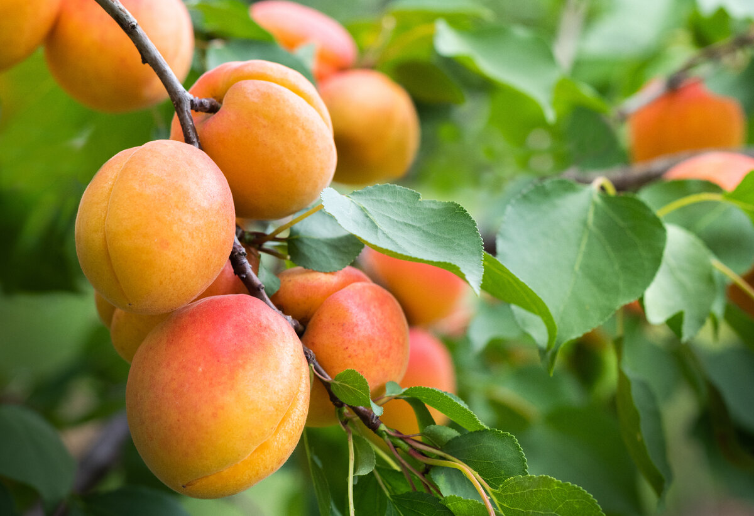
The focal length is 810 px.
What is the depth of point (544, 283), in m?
0.25
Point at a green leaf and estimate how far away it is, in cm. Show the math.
Location: (580, 252)
Edge pixels: (502, 222), (651, 279)
Apparent size = √((651 − 502)² + (279 − 222)²) = 160 px
True size ≈ 5.1 cm
Distance = focal length × true size / apparent size = 810 × 5.1 / 160 = 25.8 cm
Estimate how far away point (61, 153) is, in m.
0.38
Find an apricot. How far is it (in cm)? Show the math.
Location: (218, 396)
Edge pixels: (181, 493), (254, 298)
Apparent size = √((254 − 181)² + (493 − 298)²) = 208 px
True size ≈ 5.0 cm
Distance = focal length × true size / apparent size = 810 × 5.0 / 208 = 19.5 cm
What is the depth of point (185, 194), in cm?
19.1
